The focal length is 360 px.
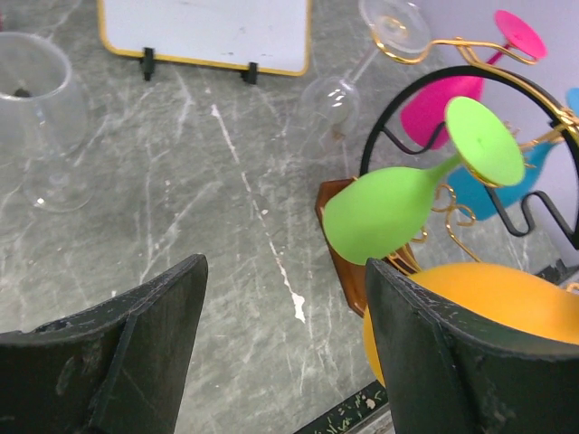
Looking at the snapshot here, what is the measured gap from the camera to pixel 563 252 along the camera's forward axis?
2.450 ft

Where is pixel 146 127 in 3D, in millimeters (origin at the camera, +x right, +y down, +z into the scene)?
(-182, -118, 451)

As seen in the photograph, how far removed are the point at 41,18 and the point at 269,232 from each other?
40.0 centimetres

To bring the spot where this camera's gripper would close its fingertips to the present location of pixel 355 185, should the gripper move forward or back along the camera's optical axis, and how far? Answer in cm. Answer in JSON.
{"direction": "forward", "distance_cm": 18.9}

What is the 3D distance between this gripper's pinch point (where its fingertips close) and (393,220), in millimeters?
182

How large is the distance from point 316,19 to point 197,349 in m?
0.626

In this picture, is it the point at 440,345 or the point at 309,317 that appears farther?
the point at 309,317

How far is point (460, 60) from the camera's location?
2.725 feet

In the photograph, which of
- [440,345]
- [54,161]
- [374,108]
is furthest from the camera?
[374,108]

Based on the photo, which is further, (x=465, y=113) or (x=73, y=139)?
(x=73, y=139)

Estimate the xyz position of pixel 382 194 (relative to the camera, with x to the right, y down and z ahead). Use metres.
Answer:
(0.081, -0.021, 0.307)

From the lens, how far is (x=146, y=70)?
45.9 cm

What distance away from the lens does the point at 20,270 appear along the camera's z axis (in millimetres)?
341

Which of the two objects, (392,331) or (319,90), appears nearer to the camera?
(392,331)

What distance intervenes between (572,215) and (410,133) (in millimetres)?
468

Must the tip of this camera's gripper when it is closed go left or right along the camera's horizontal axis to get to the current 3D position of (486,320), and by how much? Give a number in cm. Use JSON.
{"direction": "right", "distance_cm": 4.6}

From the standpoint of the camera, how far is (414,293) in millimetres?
107

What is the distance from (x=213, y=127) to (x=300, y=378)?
13.60 inches

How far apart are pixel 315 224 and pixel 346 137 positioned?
0.590 feet

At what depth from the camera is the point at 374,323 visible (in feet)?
0.393

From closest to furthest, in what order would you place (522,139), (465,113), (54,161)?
(465,113)
(54,161)
(522,139)

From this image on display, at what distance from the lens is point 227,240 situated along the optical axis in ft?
1.439

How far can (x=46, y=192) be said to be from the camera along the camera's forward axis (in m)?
0.375

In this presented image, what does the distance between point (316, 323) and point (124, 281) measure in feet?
0.754

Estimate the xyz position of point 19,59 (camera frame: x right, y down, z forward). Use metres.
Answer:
(-0.191, -0.114, 0.248)

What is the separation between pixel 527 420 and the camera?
4.9 centimetres

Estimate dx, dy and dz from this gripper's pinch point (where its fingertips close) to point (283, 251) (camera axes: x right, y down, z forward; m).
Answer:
(-0.008, 0.024, 0.315)
